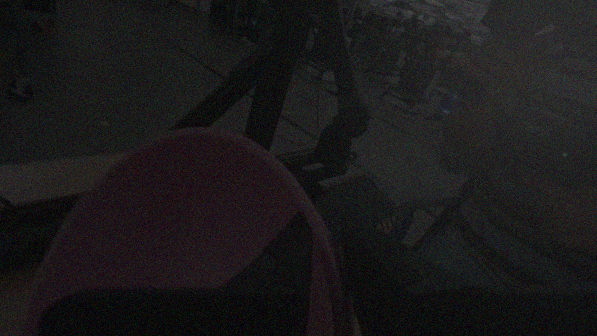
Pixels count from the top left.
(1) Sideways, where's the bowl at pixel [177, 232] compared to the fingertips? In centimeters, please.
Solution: The left-right offset of the bowl at pixel [177, 232] with respect to the end effector is 7.7 cm to the left.
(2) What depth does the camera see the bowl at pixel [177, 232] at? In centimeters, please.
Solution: From the lens, the bowl at pixel [177, 232] is about 16.3 cm away.
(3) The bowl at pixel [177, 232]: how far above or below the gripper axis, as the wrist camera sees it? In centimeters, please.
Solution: Relative to where the jaws point in the wrist view, the bowl at pixel [177, 232] is 3.1 cm down.
